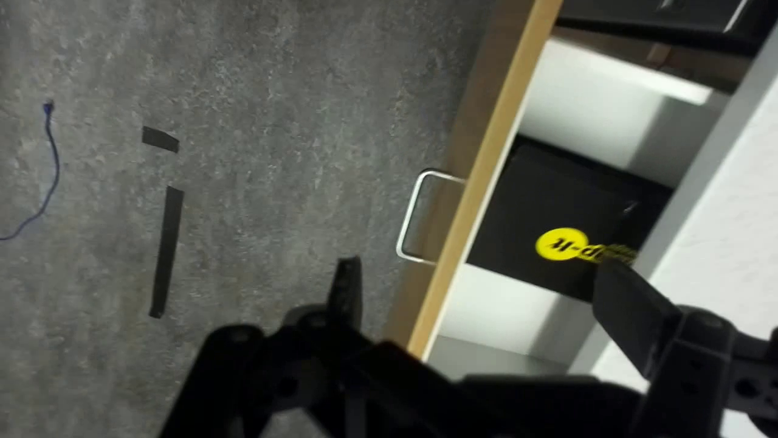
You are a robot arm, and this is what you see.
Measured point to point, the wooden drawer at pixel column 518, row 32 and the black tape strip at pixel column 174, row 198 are 1.230 metres apart.
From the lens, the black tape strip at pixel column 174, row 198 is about 1.321 metres away.
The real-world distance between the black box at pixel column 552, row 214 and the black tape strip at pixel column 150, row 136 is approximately 1.167 metres.
